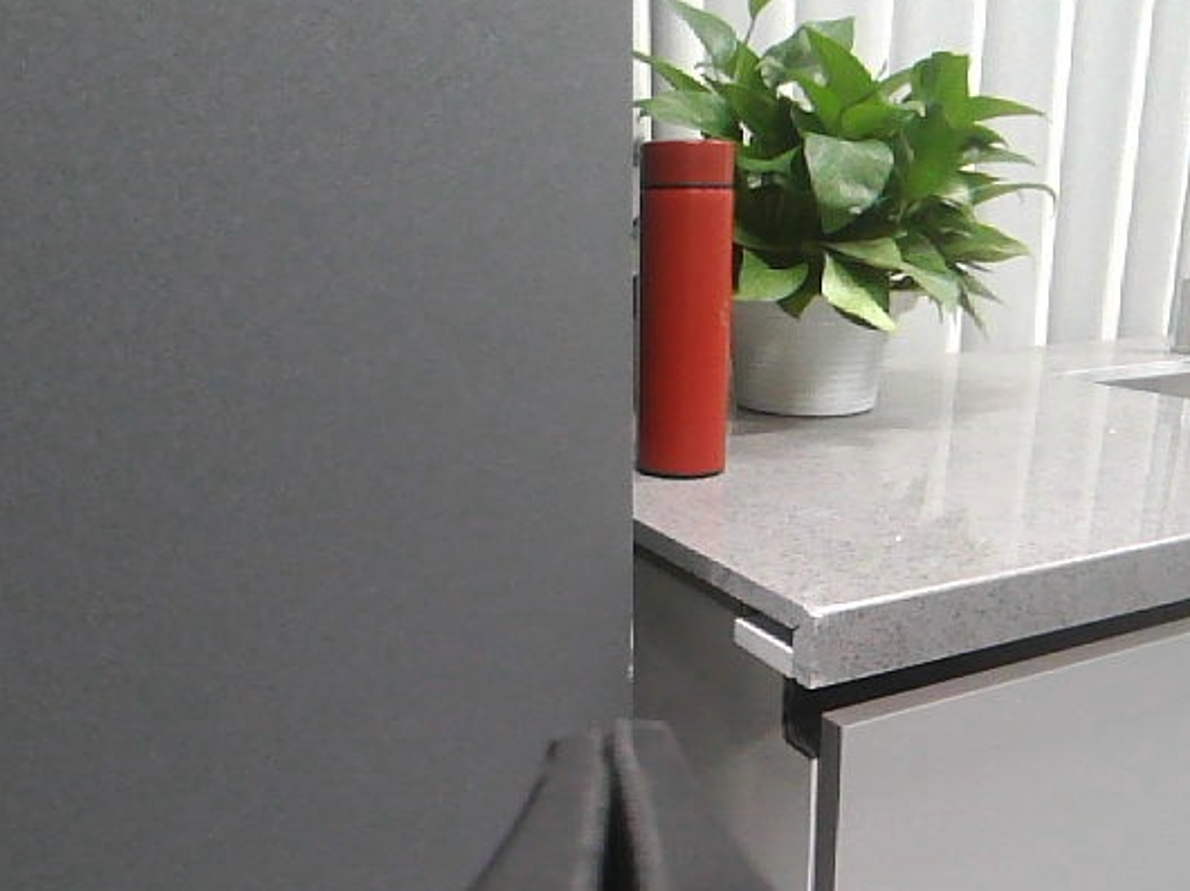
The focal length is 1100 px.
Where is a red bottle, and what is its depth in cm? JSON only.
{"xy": [683, 306], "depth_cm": 74.9}
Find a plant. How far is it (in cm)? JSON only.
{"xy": [840, 187], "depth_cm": 85.1}
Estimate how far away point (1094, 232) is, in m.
1.497
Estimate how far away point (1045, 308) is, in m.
1.506
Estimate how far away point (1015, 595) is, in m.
0.613
